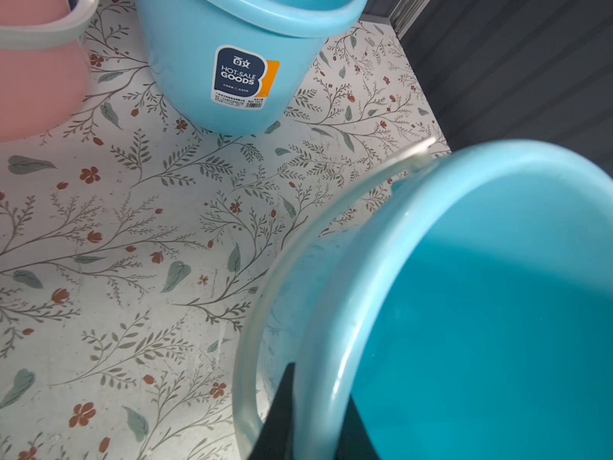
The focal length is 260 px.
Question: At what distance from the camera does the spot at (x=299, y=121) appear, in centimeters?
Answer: That's 38.9 centimeters.

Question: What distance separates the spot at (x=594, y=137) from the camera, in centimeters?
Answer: About 40.8 centimeters from the camera.

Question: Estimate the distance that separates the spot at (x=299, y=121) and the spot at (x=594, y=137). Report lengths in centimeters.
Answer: I'd say 47.7 centimeters.

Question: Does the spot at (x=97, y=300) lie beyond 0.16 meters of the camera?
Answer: Yes

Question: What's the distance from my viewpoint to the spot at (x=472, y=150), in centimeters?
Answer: The depth is 7.6 centimeters.

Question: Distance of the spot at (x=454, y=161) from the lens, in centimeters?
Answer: Approximately 7.4 centimeters.

